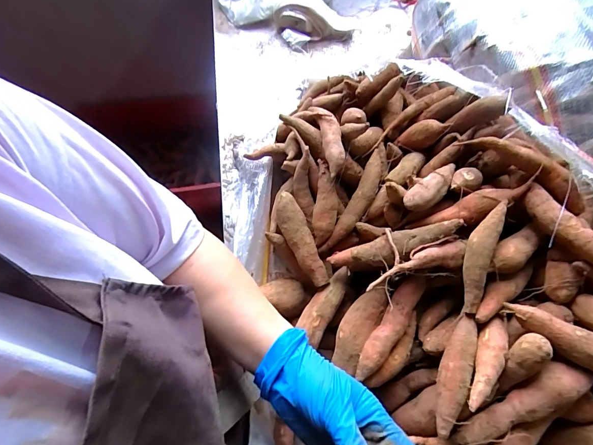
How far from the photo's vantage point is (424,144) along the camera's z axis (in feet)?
1.51

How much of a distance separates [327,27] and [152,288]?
769 millimetres

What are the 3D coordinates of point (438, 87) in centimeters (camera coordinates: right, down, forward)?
(22.5, -21.4, 49.3)

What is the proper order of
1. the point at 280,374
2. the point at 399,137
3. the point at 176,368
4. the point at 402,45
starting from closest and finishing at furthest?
1. the point at 176,368
2. the point at 280,374
3. the point at 399,137
4. the point at 402,45

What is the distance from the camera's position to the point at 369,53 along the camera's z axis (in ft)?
2.58

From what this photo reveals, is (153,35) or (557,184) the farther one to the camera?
(153,35)

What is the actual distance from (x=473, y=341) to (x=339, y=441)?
0.20 metres

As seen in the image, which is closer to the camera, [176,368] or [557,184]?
[176,368]

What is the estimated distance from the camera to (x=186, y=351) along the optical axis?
236 mm

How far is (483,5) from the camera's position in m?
0.49

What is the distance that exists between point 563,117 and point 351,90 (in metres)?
0.30

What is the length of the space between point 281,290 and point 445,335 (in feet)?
0.69

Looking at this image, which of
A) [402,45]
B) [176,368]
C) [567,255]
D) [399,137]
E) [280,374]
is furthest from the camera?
[402,45]

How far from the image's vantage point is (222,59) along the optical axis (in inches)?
33.34

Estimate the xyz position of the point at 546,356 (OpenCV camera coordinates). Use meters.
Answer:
(0.250, 0.133, 0.320)

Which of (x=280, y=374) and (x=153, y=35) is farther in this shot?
(x=153, y=35)

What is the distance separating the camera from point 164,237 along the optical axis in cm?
30.8

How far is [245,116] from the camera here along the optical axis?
0.94m

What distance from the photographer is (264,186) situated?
49.8 cm

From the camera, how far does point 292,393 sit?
0.29 metres

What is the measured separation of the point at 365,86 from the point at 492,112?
7.26 inches

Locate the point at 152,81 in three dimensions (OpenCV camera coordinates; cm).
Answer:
(-53.2, -52.7, 121.7)

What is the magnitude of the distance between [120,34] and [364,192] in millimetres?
1093
